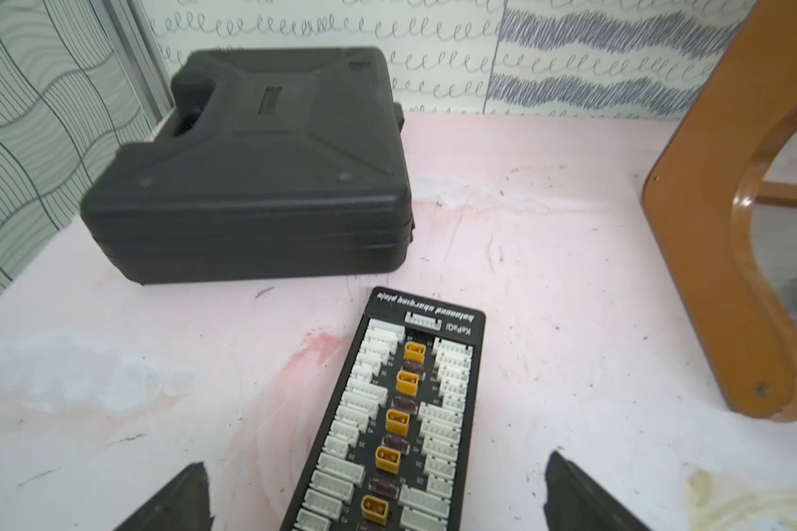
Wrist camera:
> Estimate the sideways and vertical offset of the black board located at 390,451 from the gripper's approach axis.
The gripper should go 0.004 metres to the right and 0.038 metres down.
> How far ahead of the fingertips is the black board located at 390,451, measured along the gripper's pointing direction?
Something like 0.040 metres.
